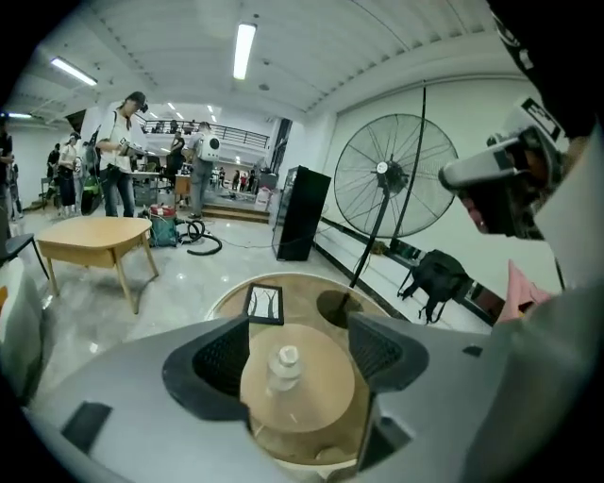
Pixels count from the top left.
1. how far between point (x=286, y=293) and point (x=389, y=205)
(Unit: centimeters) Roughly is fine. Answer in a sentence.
Measured point to point, point (x=286, y=293) and point (x=389, y=205) are 84 cm apart.
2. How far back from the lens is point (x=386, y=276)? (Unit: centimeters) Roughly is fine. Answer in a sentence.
Seen from the camera, point (x=386, y=276) lies at a depth of 131 cm.
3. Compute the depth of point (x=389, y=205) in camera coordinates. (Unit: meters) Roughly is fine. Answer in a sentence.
Measured from the camera, point (x=389, y=205) is 0.84 m away.
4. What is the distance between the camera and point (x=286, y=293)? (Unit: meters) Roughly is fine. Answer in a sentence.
In camera coordinates, point (x=286, y=293) has a depth of 0.57 m.
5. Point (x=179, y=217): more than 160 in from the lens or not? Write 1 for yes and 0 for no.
0
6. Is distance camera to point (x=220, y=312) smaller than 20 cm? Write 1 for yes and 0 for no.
0
